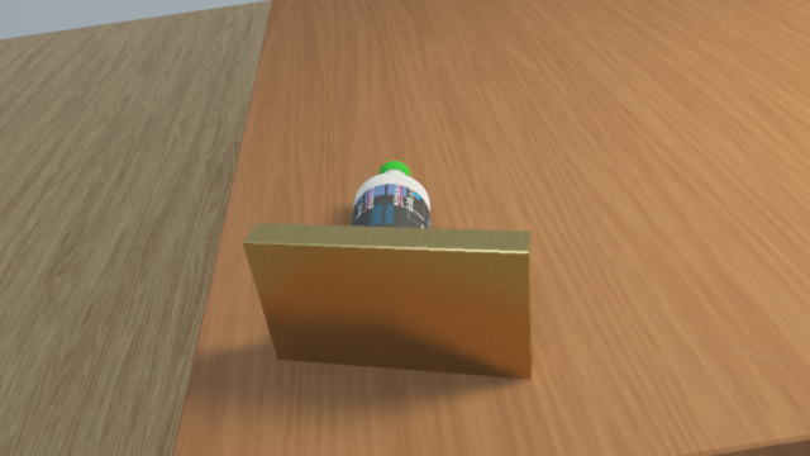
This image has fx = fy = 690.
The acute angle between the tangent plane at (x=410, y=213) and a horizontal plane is 38°.
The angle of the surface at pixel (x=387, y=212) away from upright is 85°.
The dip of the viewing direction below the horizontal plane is 34°.
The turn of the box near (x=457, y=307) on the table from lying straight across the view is 12°.
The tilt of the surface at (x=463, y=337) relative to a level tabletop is 90°.
